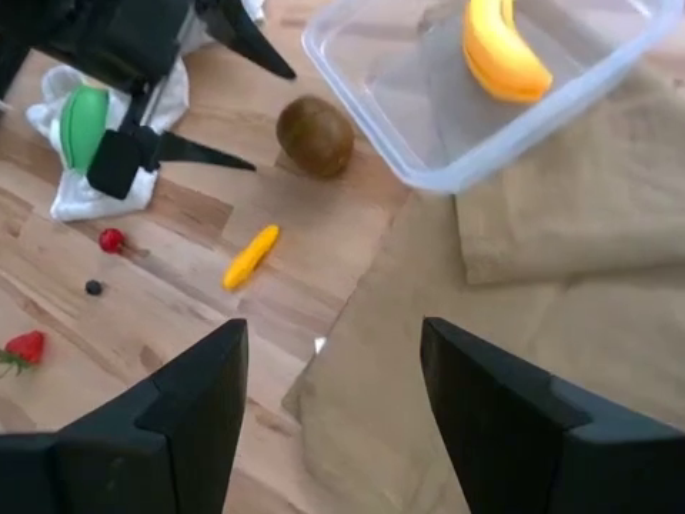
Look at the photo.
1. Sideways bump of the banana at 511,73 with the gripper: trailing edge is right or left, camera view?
Left.
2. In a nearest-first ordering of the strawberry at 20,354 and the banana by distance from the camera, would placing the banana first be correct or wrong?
Correct.
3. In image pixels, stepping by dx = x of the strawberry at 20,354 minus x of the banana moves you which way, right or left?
Left.
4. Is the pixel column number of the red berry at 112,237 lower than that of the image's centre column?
Yes.
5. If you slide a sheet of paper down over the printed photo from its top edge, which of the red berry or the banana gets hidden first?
The banana.
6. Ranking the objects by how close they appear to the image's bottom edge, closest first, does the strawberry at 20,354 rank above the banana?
Yes.
